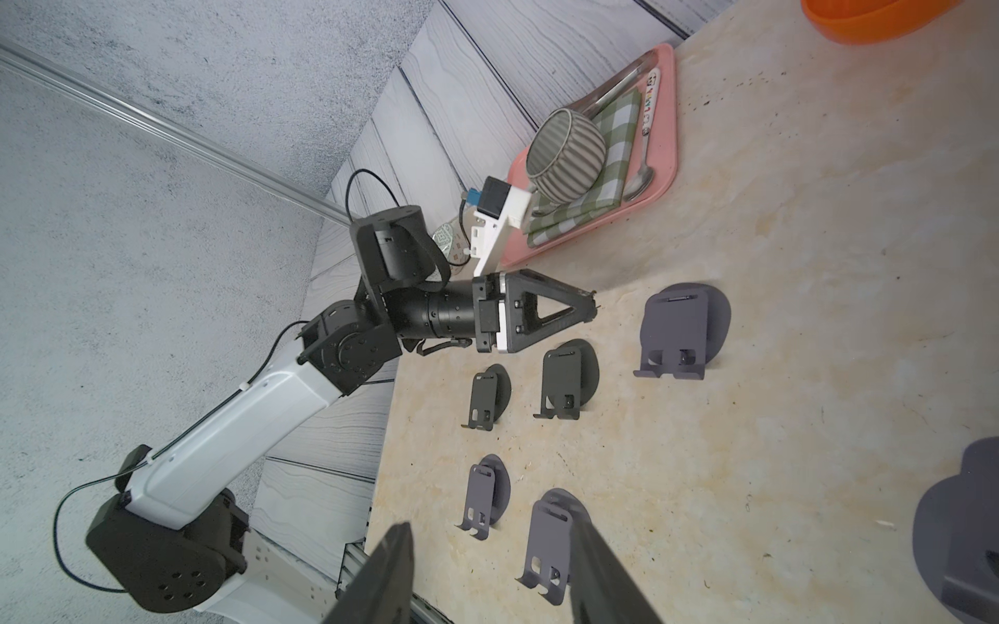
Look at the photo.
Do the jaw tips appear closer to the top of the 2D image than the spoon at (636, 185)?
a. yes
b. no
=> b
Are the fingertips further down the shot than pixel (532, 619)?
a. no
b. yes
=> a
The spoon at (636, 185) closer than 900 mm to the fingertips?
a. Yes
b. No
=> a
